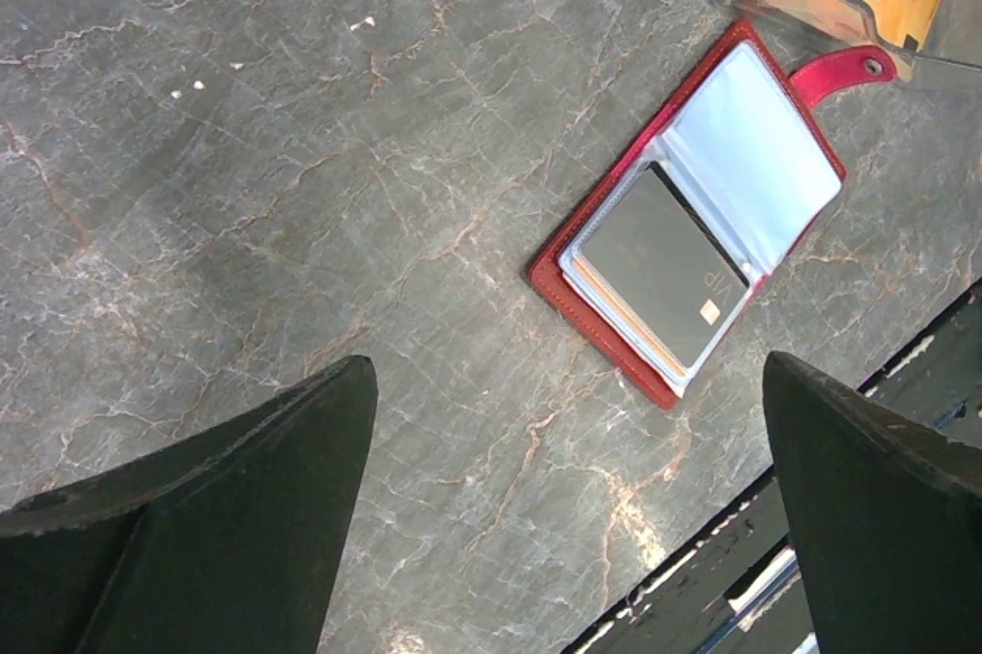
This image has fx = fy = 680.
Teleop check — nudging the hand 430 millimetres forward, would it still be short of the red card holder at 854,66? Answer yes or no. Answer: no
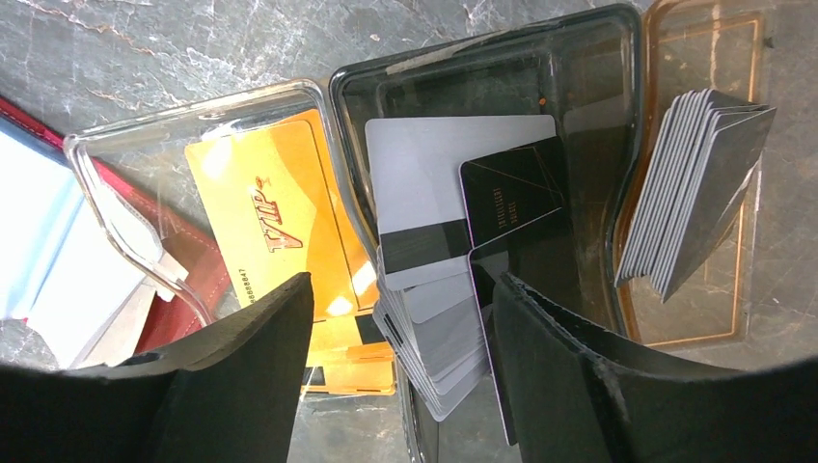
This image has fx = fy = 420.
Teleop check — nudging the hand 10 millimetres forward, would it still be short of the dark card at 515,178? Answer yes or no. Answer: yes
